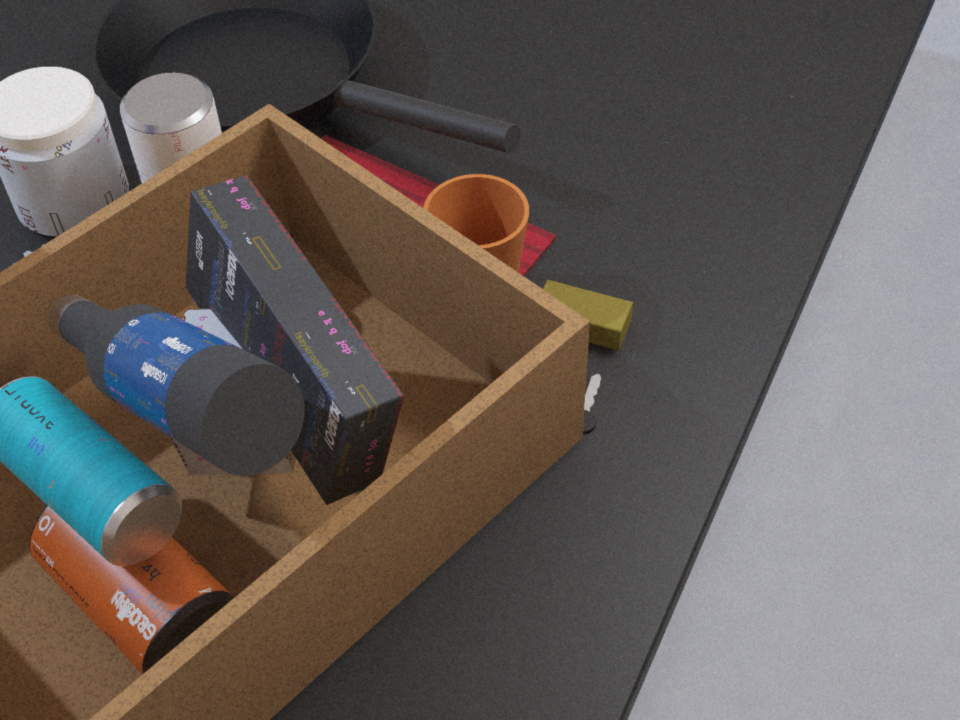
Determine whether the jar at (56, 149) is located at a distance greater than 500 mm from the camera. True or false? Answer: True.
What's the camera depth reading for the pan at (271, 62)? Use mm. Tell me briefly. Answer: 1135 mm from the camera.
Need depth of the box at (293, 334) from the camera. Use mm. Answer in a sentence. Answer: I'd say 723 mm.
